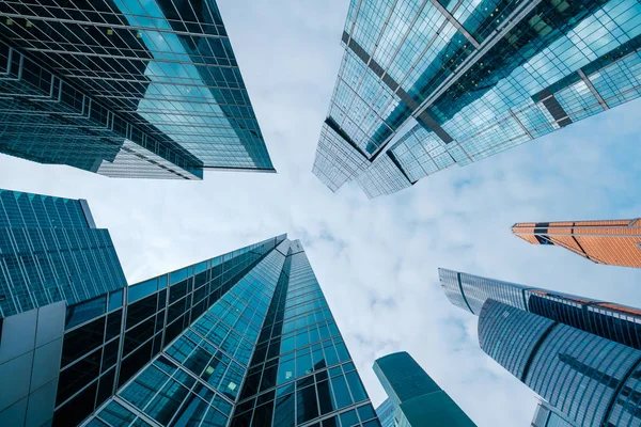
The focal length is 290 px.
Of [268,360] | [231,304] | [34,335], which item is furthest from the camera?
[231,304]

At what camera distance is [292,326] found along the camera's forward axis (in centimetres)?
2747

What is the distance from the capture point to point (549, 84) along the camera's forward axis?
52875mm

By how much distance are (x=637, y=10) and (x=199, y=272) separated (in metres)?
55.9

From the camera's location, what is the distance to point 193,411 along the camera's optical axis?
15.4 meters

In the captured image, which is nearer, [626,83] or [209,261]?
[209,261]

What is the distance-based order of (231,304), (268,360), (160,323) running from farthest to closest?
(231,304), (268,360), (160,323)

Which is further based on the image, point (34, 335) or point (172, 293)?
point (172, 293)

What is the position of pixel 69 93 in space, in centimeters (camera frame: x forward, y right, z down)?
(3341, -2889, -1386)

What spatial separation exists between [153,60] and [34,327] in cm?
2902

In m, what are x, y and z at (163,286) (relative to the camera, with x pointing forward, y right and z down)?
(17.27, -9.33, 4.36)

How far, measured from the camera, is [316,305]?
31.2 metres

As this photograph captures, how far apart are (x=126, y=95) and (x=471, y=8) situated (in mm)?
49875

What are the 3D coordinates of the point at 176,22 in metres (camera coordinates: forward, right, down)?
(24.42, -12.11, -16.08)

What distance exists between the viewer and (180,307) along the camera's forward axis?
1964 cm

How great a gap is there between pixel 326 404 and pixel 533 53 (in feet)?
195

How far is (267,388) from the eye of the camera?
18688 mm

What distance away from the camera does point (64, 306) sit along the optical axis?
10.1m

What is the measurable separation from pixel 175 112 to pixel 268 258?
34804 millimetres

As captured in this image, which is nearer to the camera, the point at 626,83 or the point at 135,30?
the point at 135,30

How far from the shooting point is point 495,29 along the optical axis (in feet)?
144

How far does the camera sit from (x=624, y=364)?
79312mm

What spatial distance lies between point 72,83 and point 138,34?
1512 centimetres
